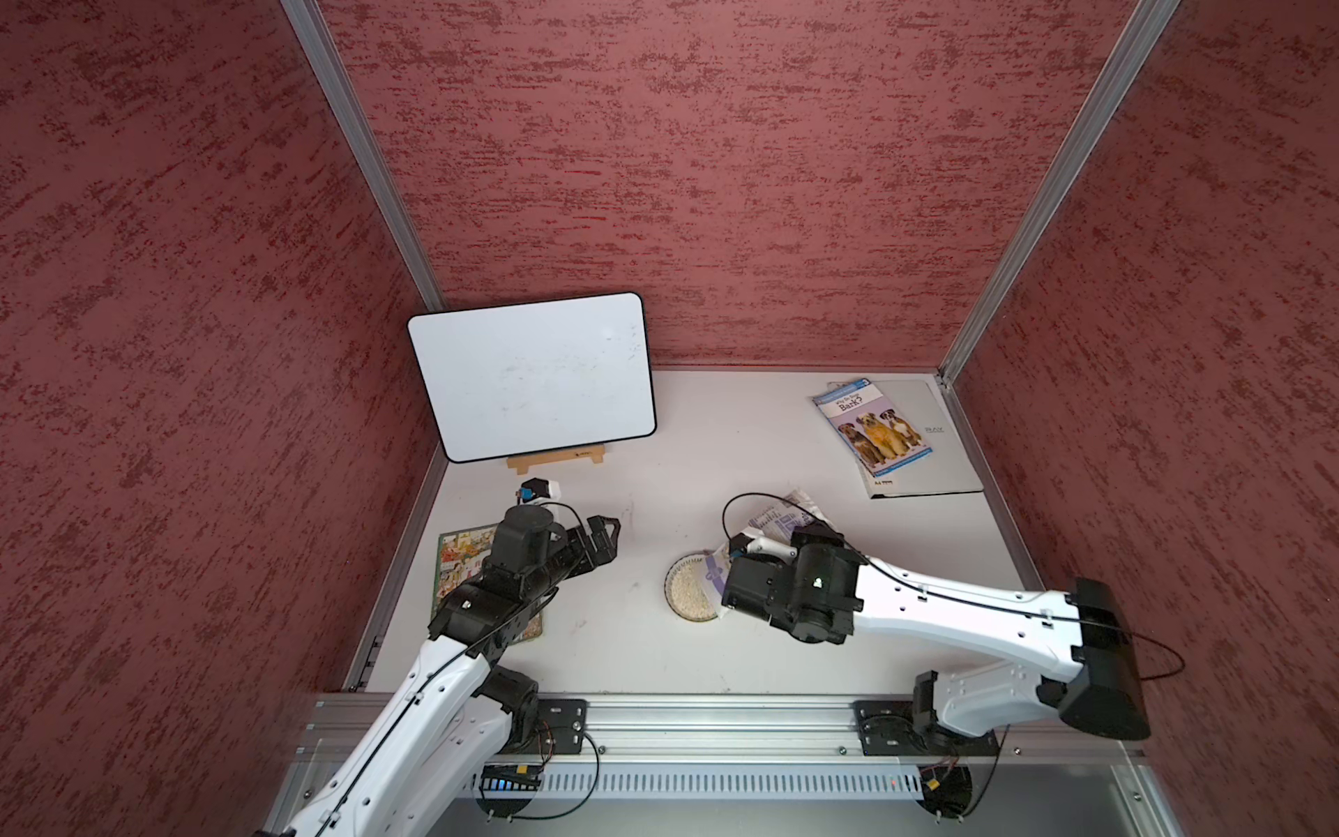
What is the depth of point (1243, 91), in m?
0.615
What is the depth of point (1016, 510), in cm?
103.1
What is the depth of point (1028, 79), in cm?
79.1
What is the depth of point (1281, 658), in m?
0.573
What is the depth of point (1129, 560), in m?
0.766
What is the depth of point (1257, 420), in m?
0.598
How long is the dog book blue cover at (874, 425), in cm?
22.1
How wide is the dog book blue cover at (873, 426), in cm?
13.0
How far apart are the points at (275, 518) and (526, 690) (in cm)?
41.6
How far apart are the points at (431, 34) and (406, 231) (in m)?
0.345
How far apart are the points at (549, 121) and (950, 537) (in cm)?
104.2
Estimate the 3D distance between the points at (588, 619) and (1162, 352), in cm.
95.8
